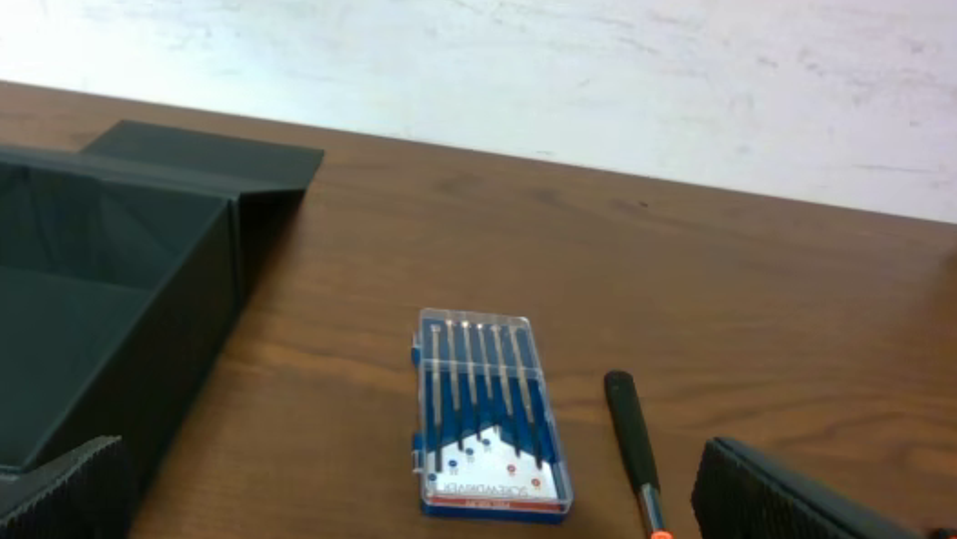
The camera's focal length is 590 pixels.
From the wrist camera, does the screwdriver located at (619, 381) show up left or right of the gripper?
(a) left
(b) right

b

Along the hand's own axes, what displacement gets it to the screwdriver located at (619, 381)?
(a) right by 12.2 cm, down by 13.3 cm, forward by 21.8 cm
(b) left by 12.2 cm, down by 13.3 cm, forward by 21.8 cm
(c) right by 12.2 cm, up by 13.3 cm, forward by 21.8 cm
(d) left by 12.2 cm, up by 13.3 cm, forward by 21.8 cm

a

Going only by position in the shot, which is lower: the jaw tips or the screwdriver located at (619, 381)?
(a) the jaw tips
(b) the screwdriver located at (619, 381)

a

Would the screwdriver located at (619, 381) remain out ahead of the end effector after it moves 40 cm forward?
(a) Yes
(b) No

b

